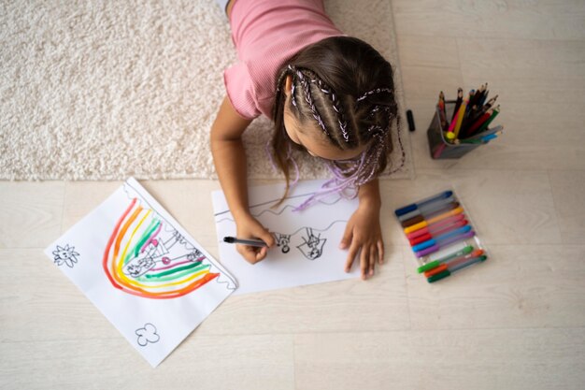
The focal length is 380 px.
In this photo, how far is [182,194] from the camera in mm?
688

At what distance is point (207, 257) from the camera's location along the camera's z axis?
0.66 m

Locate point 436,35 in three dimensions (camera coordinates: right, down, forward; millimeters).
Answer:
(320, -354, 834)

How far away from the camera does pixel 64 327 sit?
0.62 m

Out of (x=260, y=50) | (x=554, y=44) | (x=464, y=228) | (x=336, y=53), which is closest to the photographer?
(x=336, y=53)

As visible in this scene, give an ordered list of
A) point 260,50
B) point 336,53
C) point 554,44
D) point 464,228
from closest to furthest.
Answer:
1. point 336,53
2. point 260,50
3. point 464,228
4. point 554,44

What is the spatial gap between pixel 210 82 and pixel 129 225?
316mm

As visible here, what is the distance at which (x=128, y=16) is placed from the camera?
774 millimetres

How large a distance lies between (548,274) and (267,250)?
1.71 feet

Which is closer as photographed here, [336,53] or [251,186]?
[336,53]

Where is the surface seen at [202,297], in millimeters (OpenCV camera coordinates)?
(-153, 174, 639)

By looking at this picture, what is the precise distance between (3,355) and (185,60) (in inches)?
23.7

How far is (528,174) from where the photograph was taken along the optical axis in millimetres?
754

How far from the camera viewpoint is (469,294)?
68cm

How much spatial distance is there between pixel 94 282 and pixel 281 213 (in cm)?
34

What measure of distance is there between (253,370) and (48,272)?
38cm

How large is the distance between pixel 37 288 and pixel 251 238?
0.37 meters

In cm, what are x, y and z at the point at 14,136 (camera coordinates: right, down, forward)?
(-51, -11, 69)

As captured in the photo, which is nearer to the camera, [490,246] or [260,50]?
[260,50]

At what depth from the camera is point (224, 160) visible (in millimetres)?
663

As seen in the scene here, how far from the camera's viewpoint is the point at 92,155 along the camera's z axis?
0.69m

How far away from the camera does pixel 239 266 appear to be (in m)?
0.66

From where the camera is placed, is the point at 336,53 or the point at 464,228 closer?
the point at 336,53
